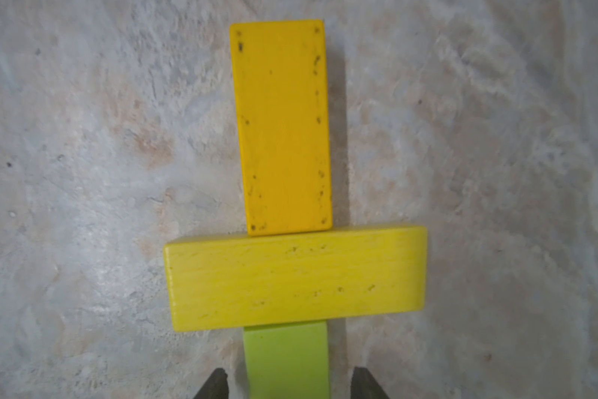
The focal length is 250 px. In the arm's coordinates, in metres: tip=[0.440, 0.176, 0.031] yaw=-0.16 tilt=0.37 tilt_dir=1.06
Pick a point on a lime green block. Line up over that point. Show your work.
Lime green block: pixel (289, 386)
Spot straight below the gripper: (290, 379)
Error right in the picture ≈ -0.001 m
Error up in the picture ≈ -0.002 m
Picture right, in the arm's axes = (cos(yaw), sin(yaw)) = (cos(-0.16), sin(-0.16)) = (0.987, -0.159)
Picture up, in the arm's axes = (-sin(yaw), cos(yaw)) = (0.159, 0.987)
Move = error right × picture right + error up × picture up = -0.001 × (0.987, -0.159) + (-0.002) × (0.159, 0.987) = (-0.001, -0.002) m
Goal = tip + move = (0.440, 0.176) + (-0.001, -0.002) = (0.439, 0.174) m
Distance to move = √((-0.001)² + (-0.002)²) = 0.002 m
Lined up before the move (within 0.02 m)? 0.002 < 0.02, so yes
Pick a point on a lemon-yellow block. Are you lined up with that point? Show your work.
Lemon-yellow block: pixel (296, 277)
Spot straight below the gripper: (290, 379)
Error right in the picture ≈ 0.001 m
Error up in the picture ≈ 0.037 m
Picture right, in the arm's axes = (cos(yaw), sin(yaw)) = (cos(-0.16), sin(-0.16)) = (0.987, -0.159)
Picture up, in the arm's axes = (-sin(yaw), cos(yaw)) = (0.159, 0.987)
Move = error right × picture right + error up × picture up = 0.001 × (0.987, -0.159) + 0.037 × (0.159, 0.987) = (0.007, 0.036) m
Goal = tip + move = (0.440, 0.176) + (0.007, 0.036) = (0.447, 0.212) m
Distance to move = √(0.007² + 0.036²) = 0.037 m
Lined up (within 0.02 m)? 0.037 ≥ 0.02, so no
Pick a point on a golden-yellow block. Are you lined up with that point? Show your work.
Golden-yellow block: pixel (282, 125)
Spot straight below the gripper: (290, 379)
Error right in the picture ≈ -0.004 m
Error up in the picture ≈ 0.086 m
Picture right, in the arm's axes = (cos(yaw), sin(yaw)) = (cos(-0.16), sin(-0.16)) = (0.987, -0.159)
Picture up, in the arm's axes = (-sin(yaw), cos(yaw)) = (0.159, 0.987)
Move = error right × picture right + error up × picture up = -0.004 × (0.987, -0.159) + 0.086 × (0.159, 0.987) = (0.010, 0.086) m
Goal = tip + move = (0.440, 0.176) + (0.010, 0.086) = (0.450, 0.262) m
Distance to move = √(0.010² + 0.086²) = 0.087 m
Lined up (within 0.02 m)? 0.087 ≥ 0.02, so no
